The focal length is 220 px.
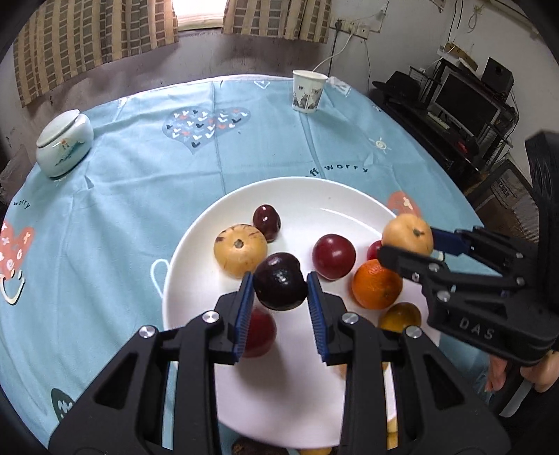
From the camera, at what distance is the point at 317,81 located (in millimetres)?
346

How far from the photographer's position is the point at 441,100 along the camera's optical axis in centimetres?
93.5

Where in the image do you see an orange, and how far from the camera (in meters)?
[376, 284], 0.157 meters

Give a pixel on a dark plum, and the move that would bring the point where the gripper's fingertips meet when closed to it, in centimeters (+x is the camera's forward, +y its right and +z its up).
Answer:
(280, 282), offset (-1.7, 0.1, 0.2)

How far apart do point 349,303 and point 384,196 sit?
0.172 m

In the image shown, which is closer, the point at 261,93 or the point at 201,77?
the point at 261,93

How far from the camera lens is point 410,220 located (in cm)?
14.2

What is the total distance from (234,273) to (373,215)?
0.162 m

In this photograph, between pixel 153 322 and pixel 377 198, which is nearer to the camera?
pixel 153 322

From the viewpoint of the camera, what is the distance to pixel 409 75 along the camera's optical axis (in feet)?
3.110

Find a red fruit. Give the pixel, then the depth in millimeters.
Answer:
[259,333], 130 millimeters

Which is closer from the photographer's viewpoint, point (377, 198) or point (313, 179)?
point (313, 179)

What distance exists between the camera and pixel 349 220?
23.5 cm

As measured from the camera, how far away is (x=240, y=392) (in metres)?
0.124

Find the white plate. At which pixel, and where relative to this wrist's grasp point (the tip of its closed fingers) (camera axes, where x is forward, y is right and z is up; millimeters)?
(196, 245), offset (44, -71, 15)

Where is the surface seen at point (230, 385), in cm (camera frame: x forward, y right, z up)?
(12.6, -3.7, -12.4)

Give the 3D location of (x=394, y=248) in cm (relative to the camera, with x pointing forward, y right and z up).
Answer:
(13.0, 7.8, -1.8)

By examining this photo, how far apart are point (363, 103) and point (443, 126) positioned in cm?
70.4

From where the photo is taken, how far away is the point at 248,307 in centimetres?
9.4

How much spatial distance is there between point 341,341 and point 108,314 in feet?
0.678

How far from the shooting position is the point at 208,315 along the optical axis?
0.249ft
